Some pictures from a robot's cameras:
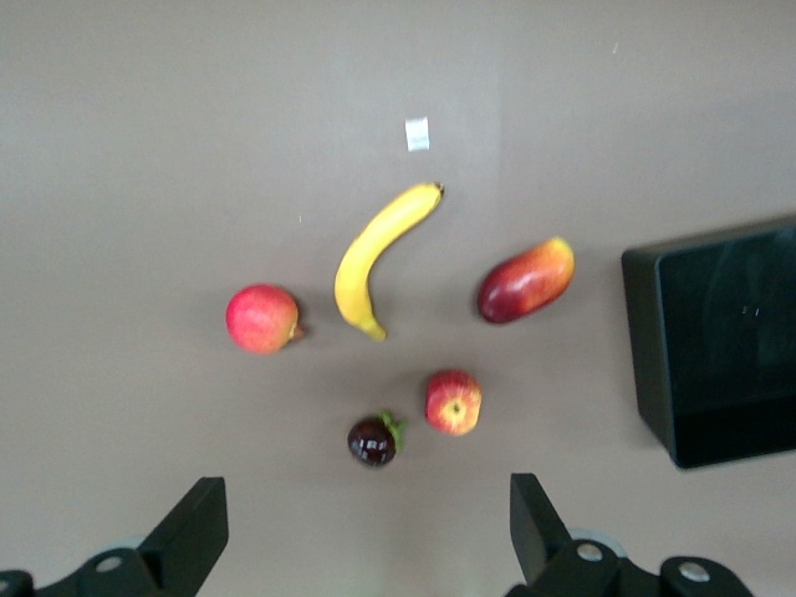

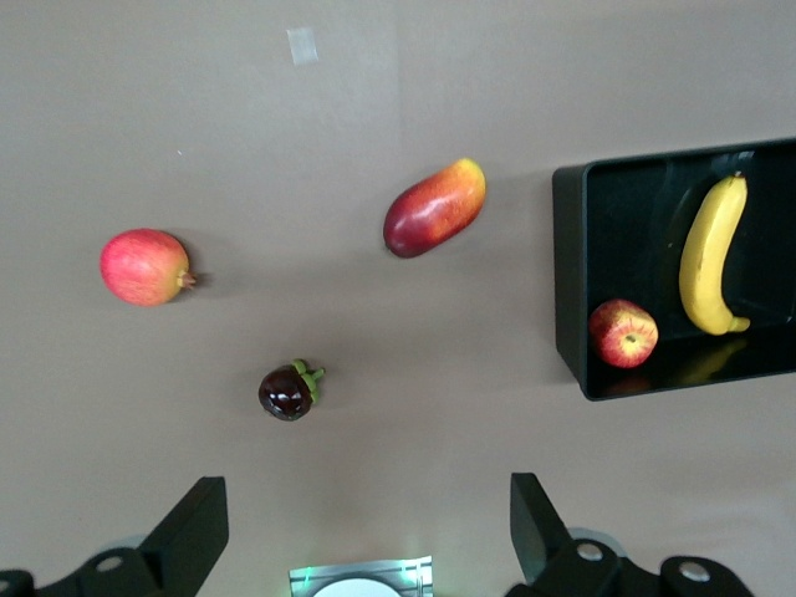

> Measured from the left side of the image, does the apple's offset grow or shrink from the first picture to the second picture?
grow
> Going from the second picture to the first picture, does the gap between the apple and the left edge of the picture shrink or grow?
shrink
